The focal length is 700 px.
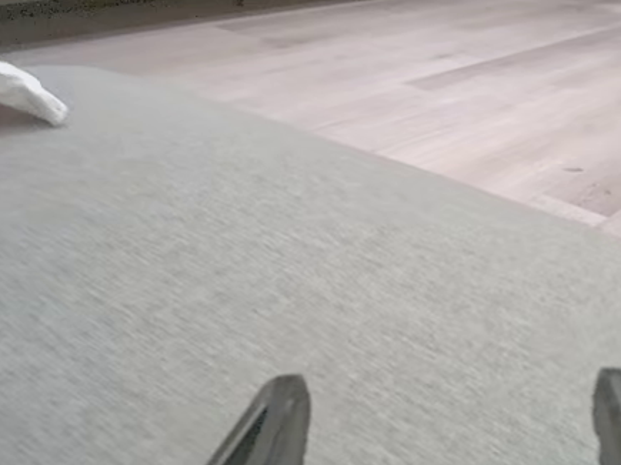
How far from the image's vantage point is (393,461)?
0.14m

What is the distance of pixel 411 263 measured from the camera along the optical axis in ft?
0.76

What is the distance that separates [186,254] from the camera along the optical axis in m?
0.23

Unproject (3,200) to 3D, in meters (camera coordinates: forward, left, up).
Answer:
(0.276, 0.107, 0.010)

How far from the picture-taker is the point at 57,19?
226.9cm

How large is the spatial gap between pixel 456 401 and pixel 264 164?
18.1 cm

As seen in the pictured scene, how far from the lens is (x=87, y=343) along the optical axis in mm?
191

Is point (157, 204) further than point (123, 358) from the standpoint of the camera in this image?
Yes

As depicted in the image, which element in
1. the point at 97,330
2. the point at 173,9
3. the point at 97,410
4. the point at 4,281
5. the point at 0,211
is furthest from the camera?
the point at 173,9

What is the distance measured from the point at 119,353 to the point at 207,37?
2035mm

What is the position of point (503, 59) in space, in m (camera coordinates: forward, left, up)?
(2.006, -0.542, 0.489)

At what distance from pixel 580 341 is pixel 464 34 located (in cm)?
219.9

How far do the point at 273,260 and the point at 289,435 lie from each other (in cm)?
13.2

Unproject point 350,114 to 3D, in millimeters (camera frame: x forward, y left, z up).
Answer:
(1570, -90, 249)

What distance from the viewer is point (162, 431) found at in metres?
0.16

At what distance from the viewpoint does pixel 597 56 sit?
6.751ft

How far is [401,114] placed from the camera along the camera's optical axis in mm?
1573

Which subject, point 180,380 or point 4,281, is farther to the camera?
point 4,281

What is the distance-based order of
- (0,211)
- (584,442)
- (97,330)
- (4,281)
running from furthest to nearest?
(0,211) > (4,281) > (97,330) > (584,442)

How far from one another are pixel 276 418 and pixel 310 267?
0.13 m

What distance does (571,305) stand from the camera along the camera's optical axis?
0.21 metres

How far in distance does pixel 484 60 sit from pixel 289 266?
1.88 m

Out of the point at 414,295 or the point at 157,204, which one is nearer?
the point at 414,295
